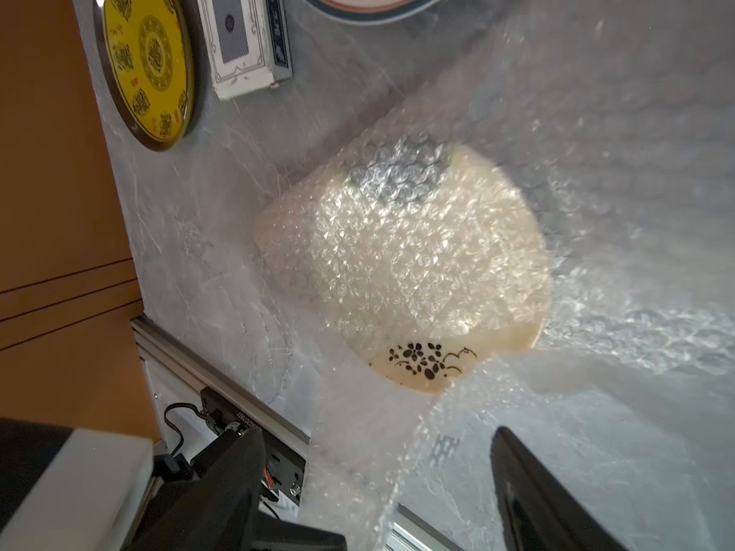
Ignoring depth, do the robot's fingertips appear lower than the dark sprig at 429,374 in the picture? Yes
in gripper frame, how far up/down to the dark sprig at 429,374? Down by 6.1 cm
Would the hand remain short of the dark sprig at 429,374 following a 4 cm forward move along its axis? Yes
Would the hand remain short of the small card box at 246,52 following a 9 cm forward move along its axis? Yes
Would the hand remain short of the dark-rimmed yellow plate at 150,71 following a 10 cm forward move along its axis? Yes
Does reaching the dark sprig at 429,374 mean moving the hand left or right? Right!
